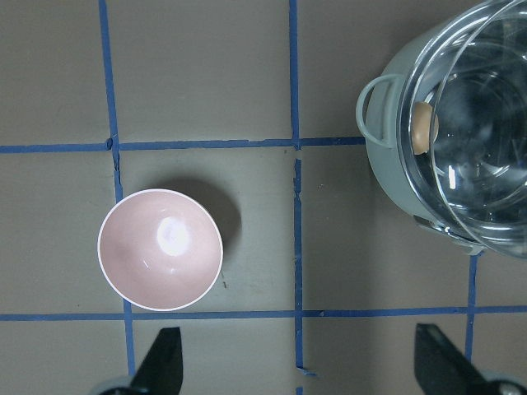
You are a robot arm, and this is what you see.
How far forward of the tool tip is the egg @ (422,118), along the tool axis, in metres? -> The egg @ (422,118): 0.275 m.
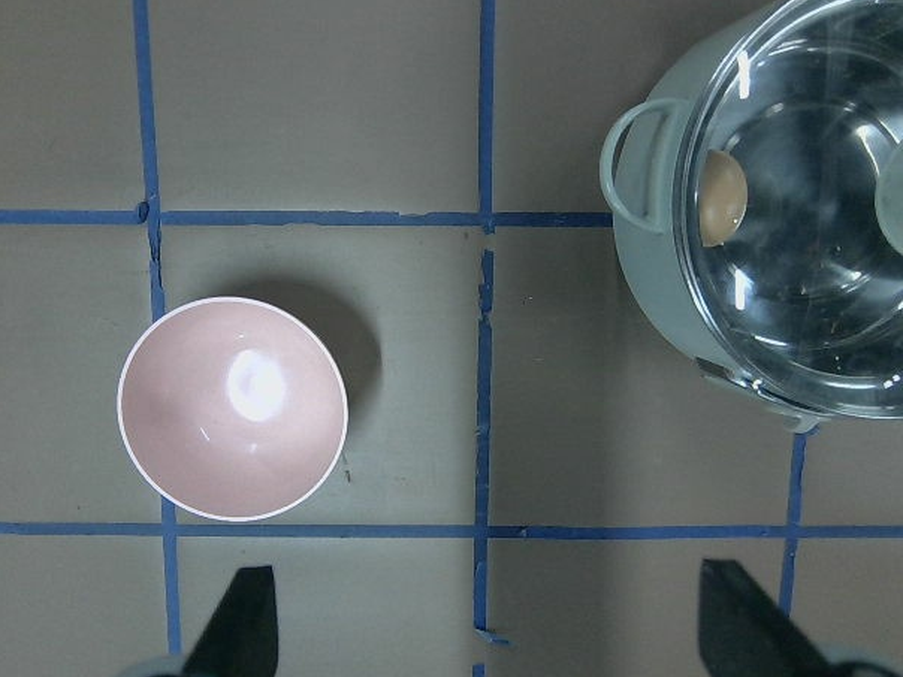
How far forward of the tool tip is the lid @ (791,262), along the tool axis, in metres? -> The lid @ (791,262): 0.319 m.
